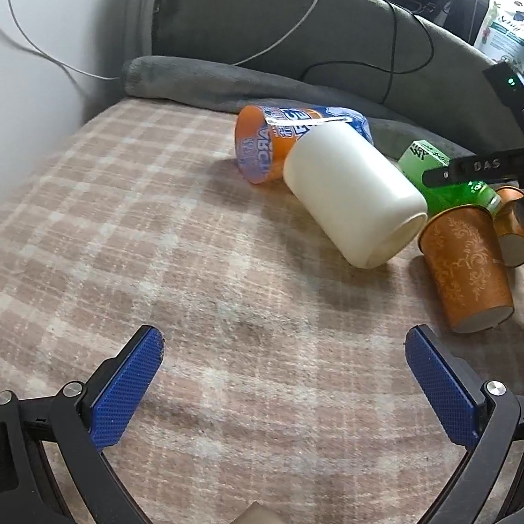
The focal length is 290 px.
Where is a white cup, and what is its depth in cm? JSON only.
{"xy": [356, 195], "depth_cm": 17.6}
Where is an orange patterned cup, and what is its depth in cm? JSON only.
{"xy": [458, 243], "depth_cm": 18.6}
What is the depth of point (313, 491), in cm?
10.2
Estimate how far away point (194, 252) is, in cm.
18.0
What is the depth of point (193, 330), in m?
0.146
